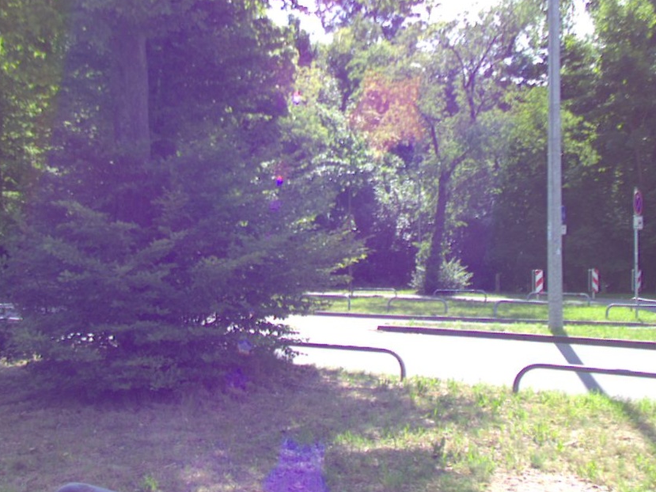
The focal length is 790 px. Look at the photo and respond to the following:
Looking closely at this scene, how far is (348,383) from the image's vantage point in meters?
7.86

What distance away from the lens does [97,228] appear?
21.7 ft

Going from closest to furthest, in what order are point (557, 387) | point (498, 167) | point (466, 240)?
point (557, 387)
point (498, 167)
point (466, 240)

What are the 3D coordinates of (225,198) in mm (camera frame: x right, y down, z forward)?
(-945, -426, 7196)

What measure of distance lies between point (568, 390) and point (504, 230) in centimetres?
2912

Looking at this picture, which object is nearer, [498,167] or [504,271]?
[498,167]

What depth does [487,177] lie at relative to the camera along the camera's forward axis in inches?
1179

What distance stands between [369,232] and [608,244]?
27.1 m

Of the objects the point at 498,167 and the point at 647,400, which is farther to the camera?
the point at 498,167

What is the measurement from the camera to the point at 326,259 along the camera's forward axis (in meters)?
8.09

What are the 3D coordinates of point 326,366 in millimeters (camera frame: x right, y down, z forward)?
(-38, 1438, 9710)

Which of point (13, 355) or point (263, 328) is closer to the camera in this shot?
point (13, 355)

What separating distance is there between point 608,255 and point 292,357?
27361 mm

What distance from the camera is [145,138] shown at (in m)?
7.46

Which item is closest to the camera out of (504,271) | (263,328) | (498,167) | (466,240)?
(263,328)

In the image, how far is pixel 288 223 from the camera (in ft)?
27.7

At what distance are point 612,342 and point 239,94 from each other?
712 centimetres

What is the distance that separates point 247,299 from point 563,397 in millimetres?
3083

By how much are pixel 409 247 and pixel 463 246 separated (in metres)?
3.75

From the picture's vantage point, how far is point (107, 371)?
6.60m

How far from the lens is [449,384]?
8.46 metres

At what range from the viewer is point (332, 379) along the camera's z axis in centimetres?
813

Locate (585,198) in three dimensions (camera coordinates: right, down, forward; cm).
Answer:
(1050, -186, 3374)
